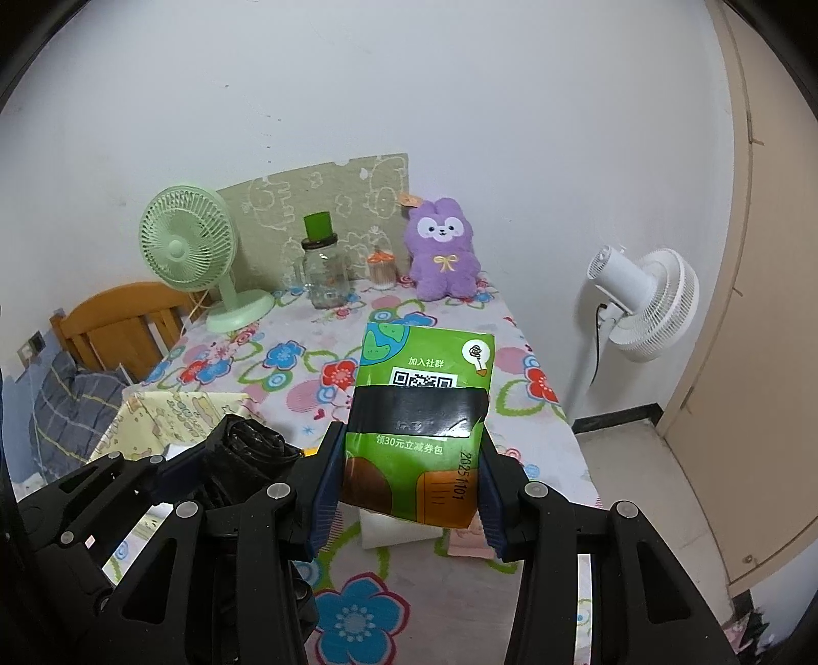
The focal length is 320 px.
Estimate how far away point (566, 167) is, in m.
0.579
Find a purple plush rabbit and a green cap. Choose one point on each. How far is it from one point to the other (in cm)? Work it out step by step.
Purple plush rabbit: pixel (438, 231), depth ≈ 58.6 cm
Green cap: pixel (319, 225), depth ≈ 54.1 cm
Gap across the image ≈ 22.5 cm
Depth gap = 58.6 - 54.1 = 4.5 cm
Straight-line distance = √(gap across the image² + depth gap²) = √(22.5² + 4.5²) = 22.9 cm
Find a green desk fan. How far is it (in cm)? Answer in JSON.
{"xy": [188, 241], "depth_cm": 43.5}
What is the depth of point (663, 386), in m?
1.013
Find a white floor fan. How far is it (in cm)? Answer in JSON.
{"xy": [652, 306], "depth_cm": 53.4}
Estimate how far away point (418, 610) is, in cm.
18.9
